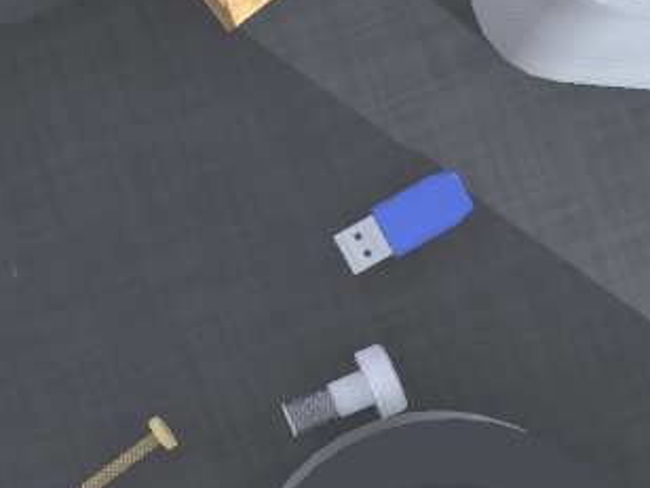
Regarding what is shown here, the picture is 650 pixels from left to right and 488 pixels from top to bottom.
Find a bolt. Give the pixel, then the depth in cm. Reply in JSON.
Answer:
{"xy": [353, 393], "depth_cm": 26.9}

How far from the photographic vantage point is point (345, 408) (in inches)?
10.62

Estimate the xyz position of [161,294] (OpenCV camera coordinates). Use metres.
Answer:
(-0.046, 0.014, 0.284)

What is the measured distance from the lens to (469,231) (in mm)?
288

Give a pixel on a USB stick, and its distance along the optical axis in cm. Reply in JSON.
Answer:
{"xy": [406, 220], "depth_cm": 28.0}

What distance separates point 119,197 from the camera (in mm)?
286

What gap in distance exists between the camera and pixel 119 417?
281 millimetres

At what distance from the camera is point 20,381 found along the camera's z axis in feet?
0.921

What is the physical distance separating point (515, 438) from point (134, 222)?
0.118m

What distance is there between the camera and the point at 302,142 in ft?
0.947

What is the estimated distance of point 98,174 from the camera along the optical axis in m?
0.286

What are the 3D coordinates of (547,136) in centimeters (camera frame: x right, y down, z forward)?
(6.1, -2.9, 29.1)

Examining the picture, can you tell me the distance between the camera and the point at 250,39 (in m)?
0.291
